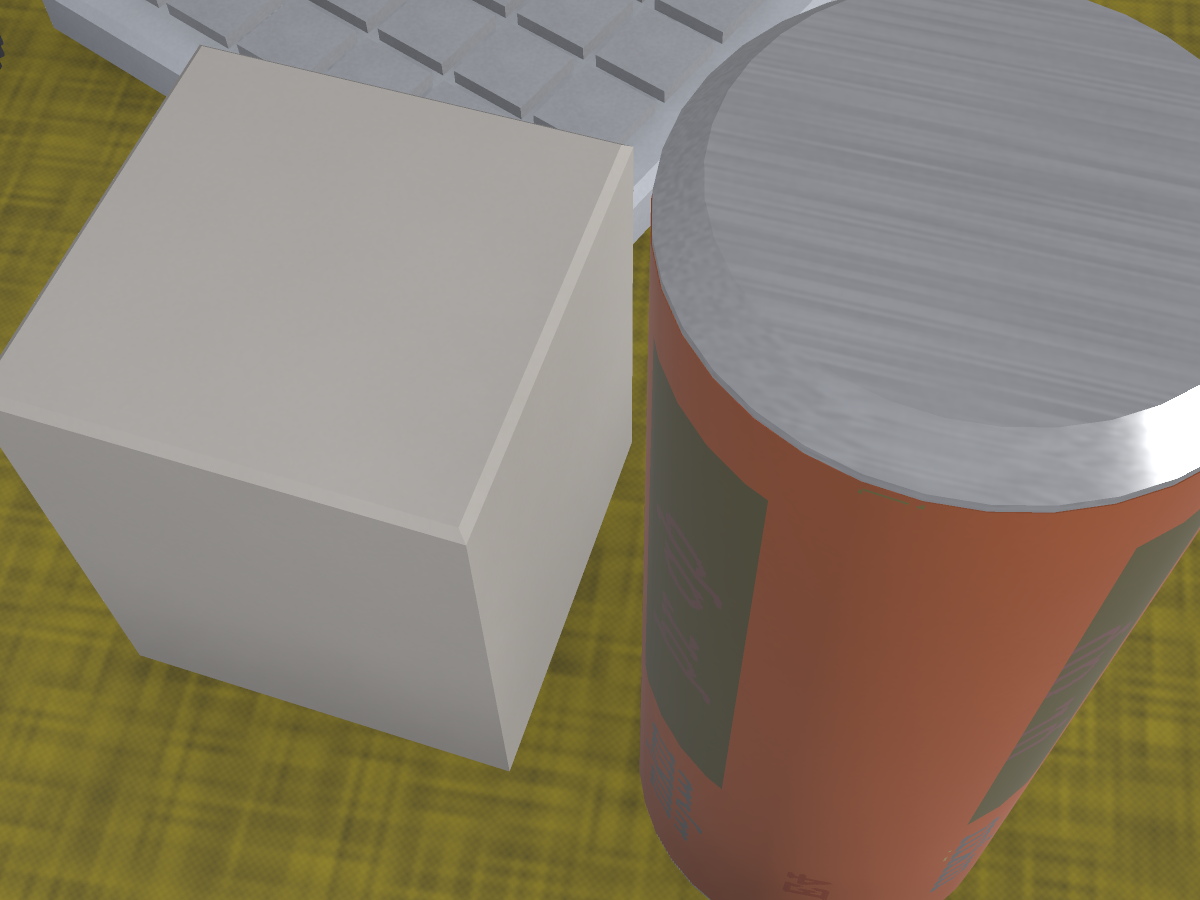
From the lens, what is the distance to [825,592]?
4.98 inches

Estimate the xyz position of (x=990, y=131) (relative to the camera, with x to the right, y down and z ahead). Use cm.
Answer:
(3.1, -2.5, 12.1)

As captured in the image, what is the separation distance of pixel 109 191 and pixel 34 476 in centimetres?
3.7

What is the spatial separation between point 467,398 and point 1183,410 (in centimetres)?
9.0

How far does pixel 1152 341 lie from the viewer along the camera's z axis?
0.11m

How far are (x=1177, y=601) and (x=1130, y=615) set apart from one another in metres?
0.12

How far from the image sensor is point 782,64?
125 mm

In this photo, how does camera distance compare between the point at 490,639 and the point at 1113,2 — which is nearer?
the point at 490,639

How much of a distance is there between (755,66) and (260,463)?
7.8cm

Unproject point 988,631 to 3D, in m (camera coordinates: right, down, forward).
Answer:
(0.032, 0.015, 0.126)

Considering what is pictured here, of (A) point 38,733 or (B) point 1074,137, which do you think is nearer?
(B) point 1074,137

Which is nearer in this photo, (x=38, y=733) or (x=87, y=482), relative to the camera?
(x=87, y=482)

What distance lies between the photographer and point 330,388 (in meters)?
0.18

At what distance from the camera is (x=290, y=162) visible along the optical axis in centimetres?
19.7

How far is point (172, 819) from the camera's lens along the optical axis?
0.23 meters

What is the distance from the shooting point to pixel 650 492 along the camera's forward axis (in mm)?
151

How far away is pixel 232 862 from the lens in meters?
0.23
